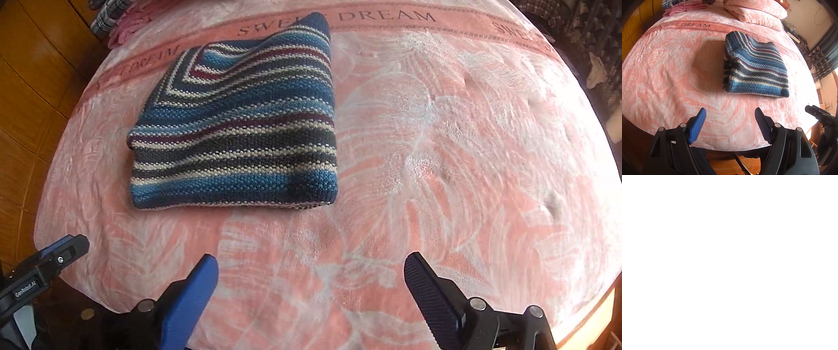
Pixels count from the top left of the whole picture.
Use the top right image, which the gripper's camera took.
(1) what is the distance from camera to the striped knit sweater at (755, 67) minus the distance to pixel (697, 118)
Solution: approximately 0.155 metres
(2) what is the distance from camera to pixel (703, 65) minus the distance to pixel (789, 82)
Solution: approximately -0.087 metres
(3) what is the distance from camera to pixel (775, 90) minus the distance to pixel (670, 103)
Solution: approximately 0.062 metres
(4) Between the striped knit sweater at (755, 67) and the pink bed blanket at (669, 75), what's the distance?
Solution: approximately 0.281 metres
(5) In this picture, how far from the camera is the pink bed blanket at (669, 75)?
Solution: approximately 0.216 metres
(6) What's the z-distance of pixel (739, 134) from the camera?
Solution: approximately 0.201 metres
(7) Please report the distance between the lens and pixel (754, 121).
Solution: approximately 0.228 metres
